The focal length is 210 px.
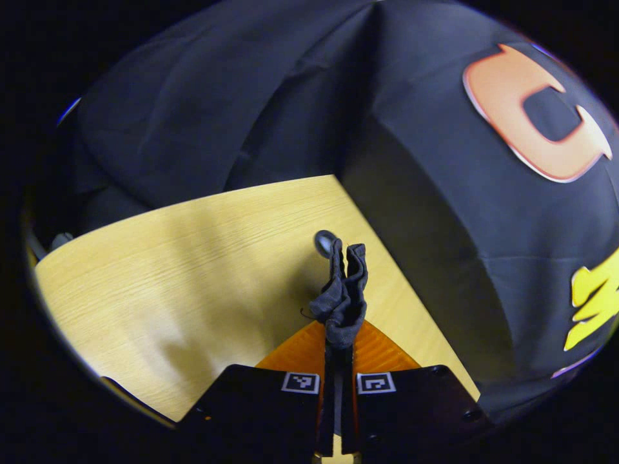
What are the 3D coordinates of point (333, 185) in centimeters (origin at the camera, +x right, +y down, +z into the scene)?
(5.0, -11.7, 44.0)

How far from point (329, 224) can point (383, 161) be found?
0.160 metres

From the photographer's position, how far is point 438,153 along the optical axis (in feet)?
0.788

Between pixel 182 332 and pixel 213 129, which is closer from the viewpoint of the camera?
pixel 182 332

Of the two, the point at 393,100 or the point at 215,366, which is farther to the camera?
the point at 393,100

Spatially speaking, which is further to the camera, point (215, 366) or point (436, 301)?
point (436, 301)

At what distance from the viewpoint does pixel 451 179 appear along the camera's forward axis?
0.243m

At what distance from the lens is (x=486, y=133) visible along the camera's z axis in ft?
0.582

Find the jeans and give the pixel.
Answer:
(340,293)

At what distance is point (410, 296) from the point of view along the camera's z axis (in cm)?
38.6

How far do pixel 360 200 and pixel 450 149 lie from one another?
22.0cm

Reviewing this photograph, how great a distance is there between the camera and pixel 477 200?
0.745 ft

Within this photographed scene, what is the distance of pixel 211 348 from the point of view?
0.540 ft

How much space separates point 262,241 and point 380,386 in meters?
0.244

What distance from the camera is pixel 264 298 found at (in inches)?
9.09

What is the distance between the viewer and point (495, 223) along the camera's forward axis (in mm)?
217

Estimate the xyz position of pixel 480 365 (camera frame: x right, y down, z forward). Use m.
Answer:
(0.461, 0.440, 0.307)

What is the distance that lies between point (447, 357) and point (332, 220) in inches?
19.77
